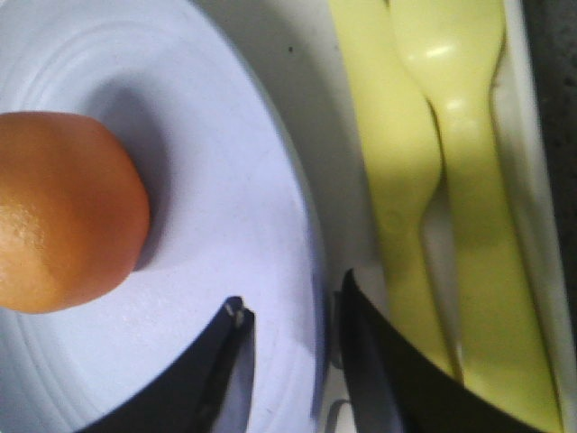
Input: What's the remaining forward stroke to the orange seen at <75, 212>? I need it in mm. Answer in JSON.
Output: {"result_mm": 28}
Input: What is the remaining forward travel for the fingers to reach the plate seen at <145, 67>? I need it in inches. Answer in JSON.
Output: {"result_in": 3.0}
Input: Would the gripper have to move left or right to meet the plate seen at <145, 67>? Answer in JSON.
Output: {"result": "left"}
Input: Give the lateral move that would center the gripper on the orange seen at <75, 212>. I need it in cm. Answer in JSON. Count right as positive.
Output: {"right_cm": -6.7}
